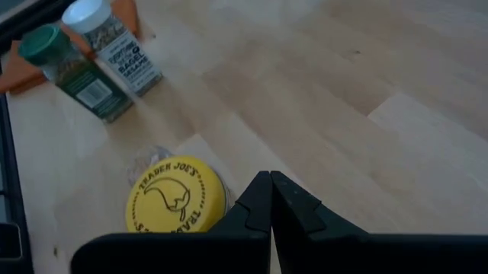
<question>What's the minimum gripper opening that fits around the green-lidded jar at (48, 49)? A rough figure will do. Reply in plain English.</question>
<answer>The span of the green-lidded jar at (48, 49) from edge to edge is 4 cm.</answer>
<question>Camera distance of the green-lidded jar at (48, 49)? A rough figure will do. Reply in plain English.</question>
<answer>The z-distance from the camera to the green-lidded jar at (48, 49) is 22 cm.</answer>
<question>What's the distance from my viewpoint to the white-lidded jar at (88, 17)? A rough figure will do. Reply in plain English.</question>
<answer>From the viewpoint of this photo, the white-lidded jar at (88, 17) is 23 cm away.</answer>
